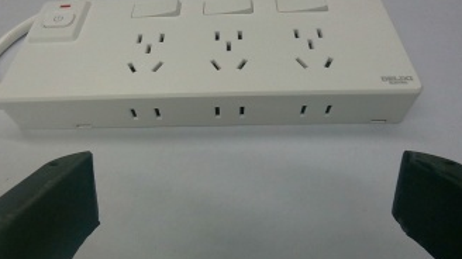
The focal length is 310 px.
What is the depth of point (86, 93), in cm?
15.4
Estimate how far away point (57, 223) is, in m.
0.07
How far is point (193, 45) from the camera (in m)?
0.17
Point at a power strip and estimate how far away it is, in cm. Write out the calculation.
Position in the image: (268, 58)
Opposite edges: (12, 62), (405, 55)
Span in the image = sqrt((405 - 12)^2 + (62 - 55)^2) = 393 px
Physical span ≈ 21.2 cm
Distance = focal length * physical span / span in the image = 310 * 21.2 / 393 = 16.7 cm
